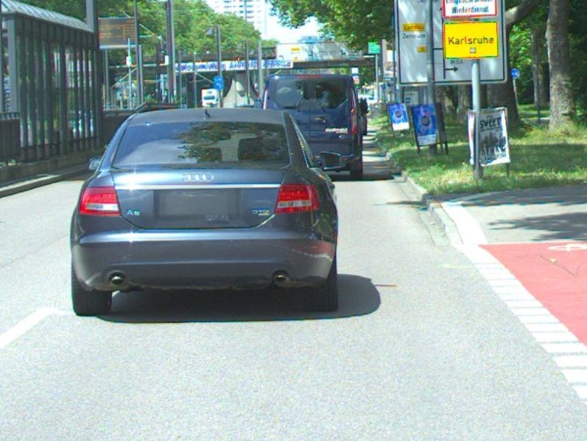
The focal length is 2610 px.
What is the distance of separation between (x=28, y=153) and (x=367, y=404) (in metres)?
34.3

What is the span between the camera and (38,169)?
4668 cm

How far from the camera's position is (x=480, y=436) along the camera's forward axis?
1139 cm

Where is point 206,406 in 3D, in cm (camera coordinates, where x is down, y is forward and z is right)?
(90, 1279, -43)

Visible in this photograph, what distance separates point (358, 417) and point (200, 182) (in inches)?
189

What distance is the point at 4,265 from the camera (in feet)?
78.2

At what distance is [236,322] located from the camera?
17.4 meters

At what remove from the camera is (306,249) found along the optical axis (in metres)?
16.9

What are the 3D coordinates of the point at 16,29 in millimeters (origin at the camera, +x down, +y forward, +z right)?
(-3623, 49911, -5280)

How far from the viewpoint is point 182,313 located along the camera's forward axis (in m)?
18.4

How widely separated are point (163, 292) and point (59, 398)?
428cm

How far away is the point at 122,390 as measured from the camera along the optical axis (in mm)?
13645

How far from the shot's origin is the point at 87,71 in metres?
57.2

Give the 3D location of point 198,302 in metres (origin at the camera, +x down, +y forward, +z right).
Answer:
(0.60, 19.16, -0.69)

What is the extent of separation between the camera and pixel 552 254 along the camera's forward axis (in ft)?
80.0
